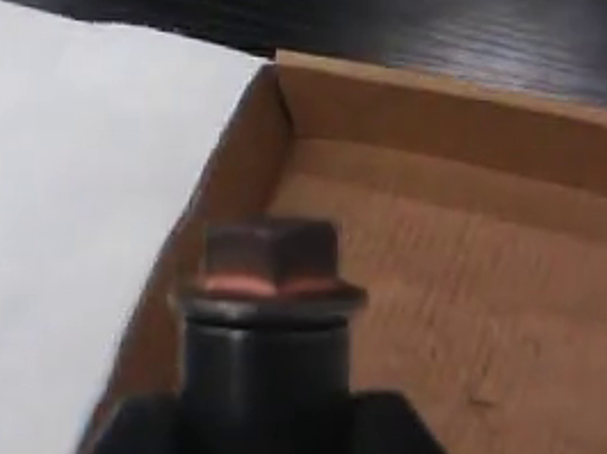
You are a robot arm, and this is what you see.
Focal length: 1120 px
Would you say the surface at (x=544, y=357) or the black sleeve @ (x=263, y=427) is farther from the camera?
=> surface at (x=544, y=357)
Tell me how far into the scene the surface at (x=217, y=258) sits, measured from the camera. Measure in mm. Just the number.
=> 111
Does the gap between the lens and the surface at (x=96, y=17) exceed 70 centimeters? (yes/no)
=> No
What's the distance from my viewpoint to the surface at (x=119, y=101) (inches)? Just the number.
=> 14.4
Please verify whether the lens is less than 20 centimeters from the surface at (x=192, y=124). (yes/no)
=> No
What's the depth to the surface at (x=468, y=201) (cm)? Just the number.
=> 32.4
